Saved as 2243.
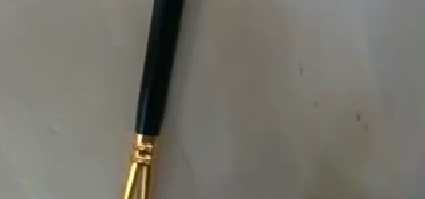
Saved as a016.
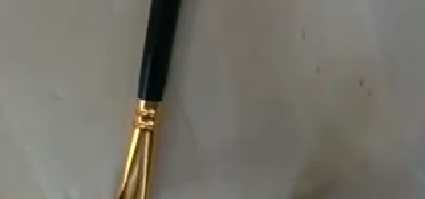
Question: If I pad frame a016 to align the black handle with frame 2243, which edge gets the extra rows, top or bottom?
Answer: top

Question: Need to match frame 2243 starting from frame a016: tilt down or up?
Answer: up

